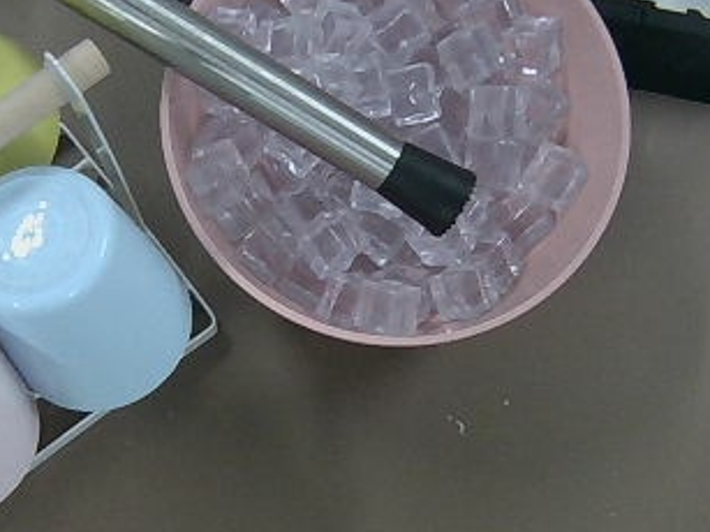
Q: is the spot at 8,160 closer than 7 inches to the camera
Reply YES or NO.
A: NO
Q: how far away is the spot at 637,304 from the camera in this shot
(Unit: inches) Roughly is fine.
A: It's about 21 inches away.
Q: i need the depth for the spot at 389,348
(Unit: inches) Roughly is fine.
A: Approximately 21 inches.
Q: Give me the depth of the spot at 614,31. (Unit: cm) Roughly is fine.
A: It's 54 centimeters away.
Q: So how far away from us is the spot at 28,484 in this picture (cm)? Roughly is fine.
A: Around 50 centimeters.
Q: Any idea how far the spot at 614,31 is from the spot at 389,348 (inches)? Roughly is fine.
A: Approximately 8 inches.
